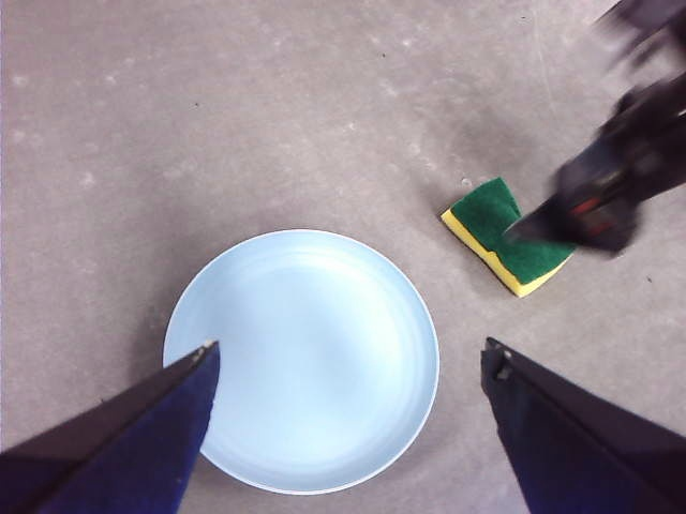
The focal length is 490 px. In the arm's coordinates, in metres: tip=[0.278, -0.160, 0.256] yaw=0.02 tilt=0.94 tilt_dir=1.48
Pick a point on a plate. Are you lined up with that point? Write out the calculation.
Plate: pixel (323, 327)
Going straight down, the gripper lands at: (305, 485)
Gap right in the image: about 0.009 m
Gap up in the image: about 0.118 m
Image right, in the arm's axes = (cos(yaw), sin(yaw)) = (cos(0.02), sin(0.02)) = (1.000, 0.020)
Image up, in the arm's axes = (-sin(yaw), cos(yaw)) = (-0.020, 1.000)
Move = gap right * image right + gap up * image up = 0.009 * (1.000, 0.020) + 0.118 * (-0.020, 1.000) = (0.007, 0.118) m
New position = tip + move = (0.278, -0.160) + (0.007, 0.118) = (0.285, -0.042) m
Length of the move = sqrt(0.007^2 + 0.118^2) = 0.118 m
Lined up (within 0.02 m)? 0.118 >= 0.02, so no
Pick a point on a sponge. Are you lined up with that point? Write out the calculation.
Sponge: pixel (477, 218)
Going straight down, the gripper lands at: (305, 485)
Gap right in the image: about 0.143 m
Gap up in the image: about 0.217 m
Image right, in the arm's axes = (cos(yaw), sin(yaw)) = (cos(0.02), sin(0.02)) = (1.000, 0.020)
Image up, in the arm's axes = (-sin(yaw), cos(yaw)) = (-0.020, 1.000)
Move = gap right * image right + gap up * image up = 0.143 * (1.000, 0.020) + 0.217 * (-0.020, 1.000) = (0.139, 0.220) m
New position = tip + move = (0.278, -0.160) + (0.139, 0.220) = (0.417, 0.060) m
Length of the move = sqrt(0.139^2 + 0.220^2) = 0.260 m
Lined up (within 0.02 m)? 0.260 >= 0.02, so no
